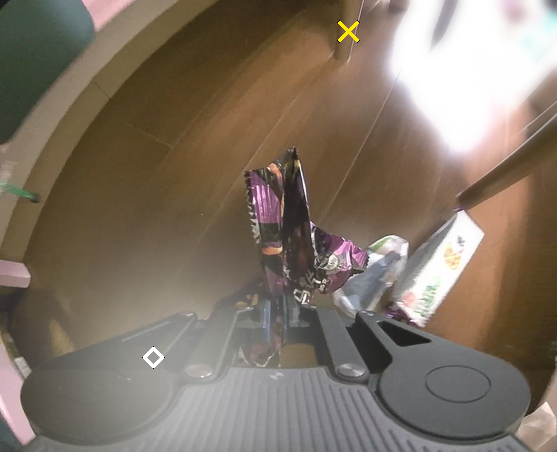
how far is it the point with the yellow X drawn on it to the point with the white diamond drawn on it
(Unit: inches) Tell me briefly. Straight line: 20.7 in.
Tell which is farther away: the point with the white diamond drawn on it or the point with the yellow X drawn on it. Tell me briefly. The point with the yellow X drawn on it is farther.
